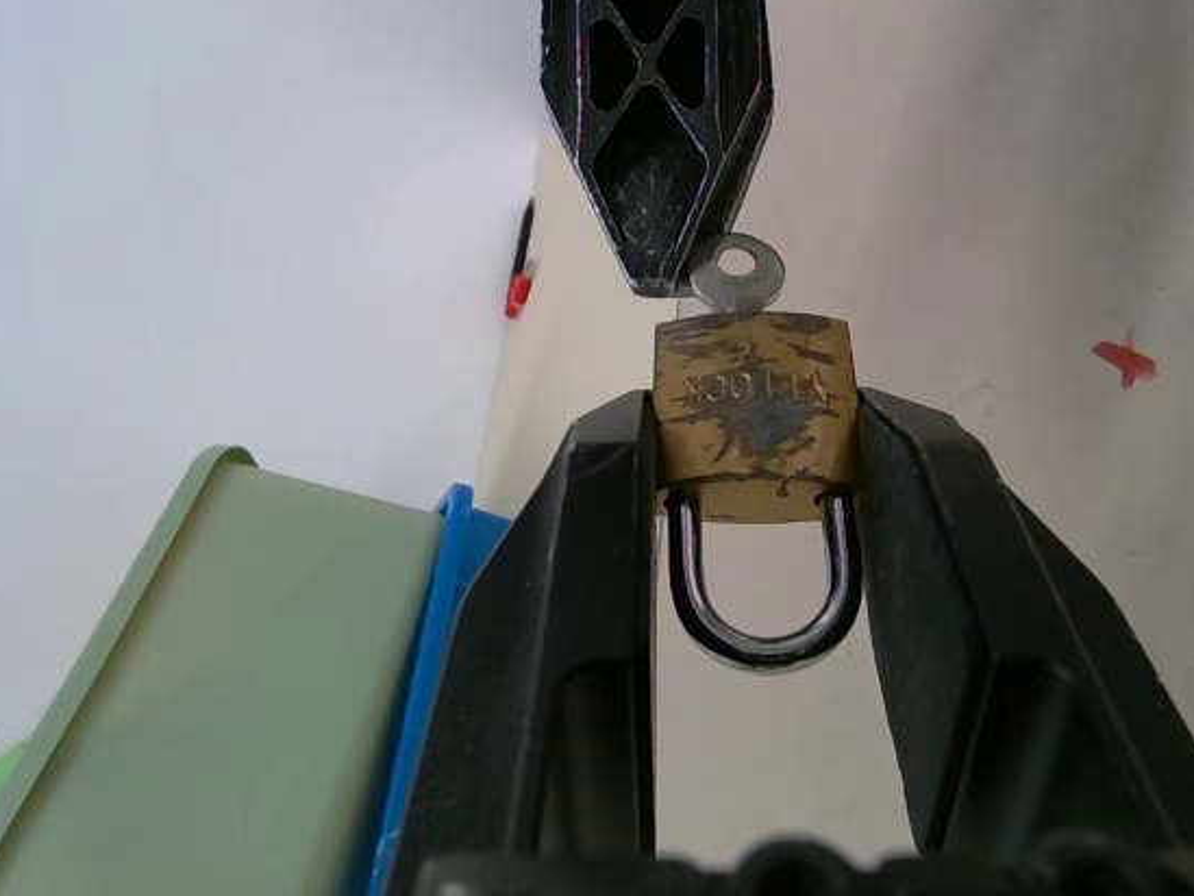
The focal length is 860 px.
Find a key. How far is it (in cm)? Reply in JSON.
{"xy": [742, 277], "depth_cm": 10.5}
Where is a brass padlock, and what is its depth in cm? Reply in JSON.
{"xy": [753, 418], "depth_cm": 9.1}
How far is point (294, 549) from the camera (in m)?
0.459
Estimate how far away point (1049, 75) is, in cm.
20.6
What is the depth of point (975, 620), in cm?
6.2
